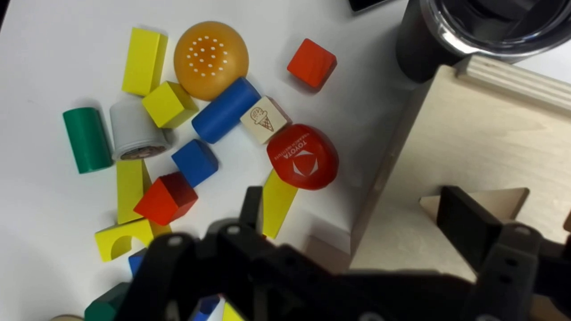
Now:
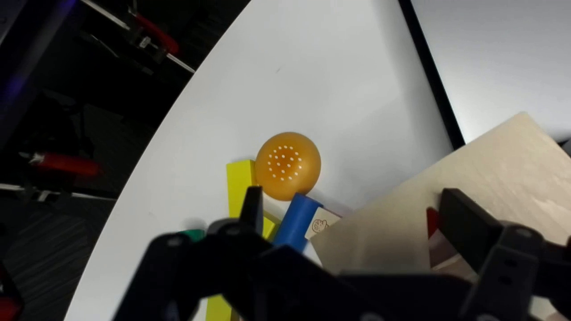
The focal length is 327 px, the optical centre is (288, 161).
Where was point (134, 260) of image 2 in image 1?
[26, 151]
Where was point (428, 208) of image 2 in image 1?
moved
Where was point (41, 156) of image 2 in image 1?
out of view
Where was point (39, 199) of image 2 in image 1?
out of view
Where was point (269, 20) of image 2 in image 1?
out of view
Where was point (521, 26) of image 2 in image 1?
out of view
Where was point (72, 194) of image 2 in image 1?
out of view
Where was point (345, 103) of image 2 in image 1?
out of view
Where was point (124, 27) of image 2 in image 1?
out of view
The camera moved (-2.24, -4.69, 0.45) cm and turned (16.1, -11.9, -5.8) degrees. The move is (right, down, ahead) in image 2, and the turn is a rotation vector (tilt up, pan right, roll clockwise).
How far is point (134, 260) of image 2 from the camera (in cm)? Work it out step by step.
Same point in image 1: (26, 151)
Lens distortion: small
Corrected for the turn = (26, 151) rotated by (-16.1, 11.9, 5.8) degrees = (117, 219)
Parallax in y = 219 - 260 = -41 px
Pixels from centre = 219 - 161 = 58 px
Depth = (focal length × move down - pixels from centre × move ahead) / parallax = (327 × (-4.69) - 58 × 0.45) / (-41) = (-1533.63 - 26.1) / (-41) = -1559.73 / (-41) = 38.0 cm
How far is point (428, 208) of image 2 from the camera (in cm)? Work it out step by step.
Same point in image 1: it moved, so can't triangulate
Depth by eye ≈ 16.2 cm
